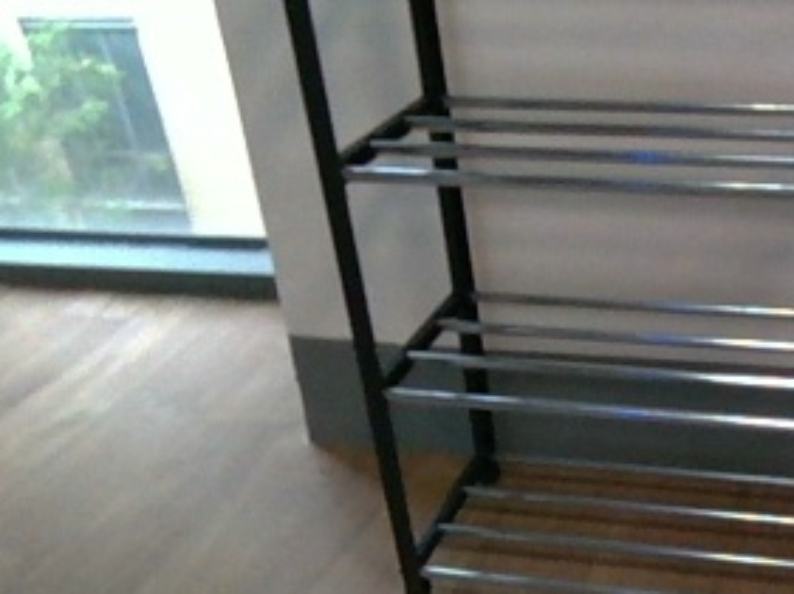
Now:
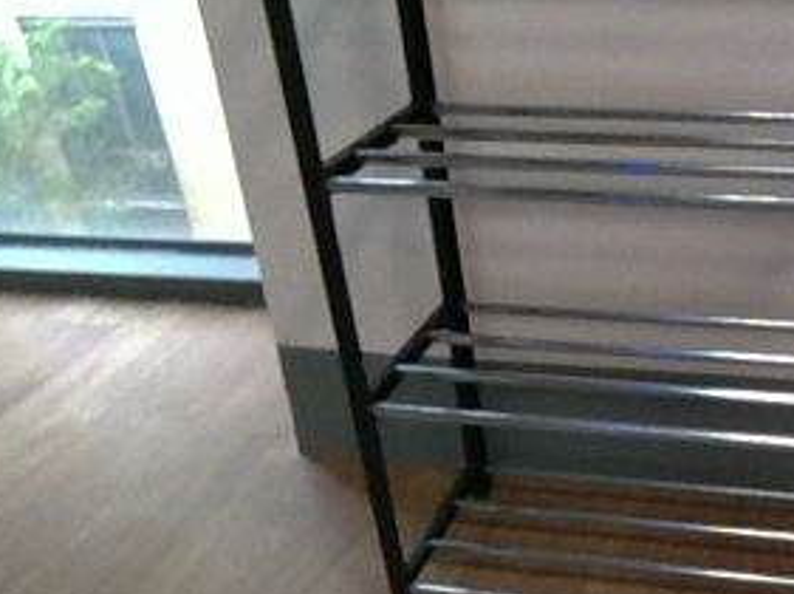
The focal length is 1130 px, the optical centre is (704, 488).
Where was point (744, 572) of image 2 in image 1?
[748, 555]
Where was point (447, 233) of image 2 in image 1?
[457, 223]
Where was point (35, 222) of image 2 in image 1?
[42, 220]
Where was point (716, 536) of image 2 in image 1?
[720, 520]
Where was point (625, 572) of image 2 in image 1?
[631, 556]
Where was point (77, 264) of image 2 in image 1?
[88, 258]
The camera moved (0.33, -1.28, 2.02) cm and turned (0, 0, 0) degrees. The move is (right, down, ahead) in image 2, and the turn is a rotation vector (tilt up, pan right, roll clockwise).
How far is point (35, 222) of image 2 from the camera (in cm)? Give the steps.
Same point in image 1: (42, 220)
Lens distortion: too large to triangulate
Estimated depth ~ 164.3 cm
